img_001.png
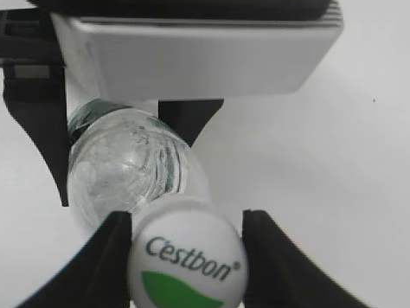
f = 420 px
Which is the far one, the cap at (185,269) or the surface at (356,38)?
surface at (356,38)
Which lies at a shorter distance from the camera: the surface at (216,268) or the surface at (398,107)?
surface at (216,268)
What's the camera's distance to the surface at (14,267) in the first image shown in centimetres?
26.8
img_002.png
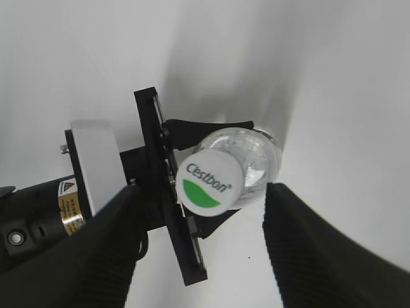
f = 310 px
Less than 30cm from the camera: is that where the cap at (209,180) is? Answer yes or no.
Yes.
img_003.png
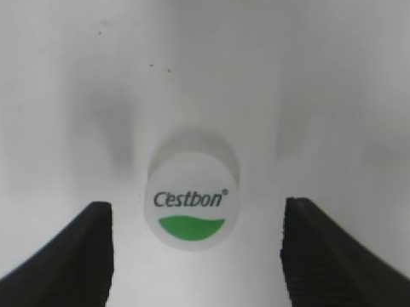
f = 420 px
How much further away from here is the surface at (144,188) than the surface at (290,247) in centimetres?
2.1
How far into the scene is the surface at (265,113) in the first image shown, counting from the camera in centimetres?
29.7
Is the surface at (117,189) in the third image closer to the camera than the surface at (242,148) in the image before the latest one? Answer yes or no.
Yes.
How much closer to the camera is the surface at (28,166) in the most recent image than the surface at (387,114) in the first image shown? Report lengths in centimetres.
19.2
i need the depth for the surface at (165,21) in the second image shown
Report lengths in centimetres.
32.7
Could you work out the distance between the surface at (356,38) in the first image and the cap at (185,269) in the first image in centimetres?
25.3
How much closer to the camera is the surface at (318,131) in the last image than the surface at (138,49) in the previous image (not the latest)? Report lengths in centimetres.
20.8
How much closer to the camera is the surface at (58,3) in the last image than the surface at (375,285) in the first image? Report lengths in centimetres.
23.3
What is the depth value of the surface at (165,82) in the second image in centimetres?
33.4
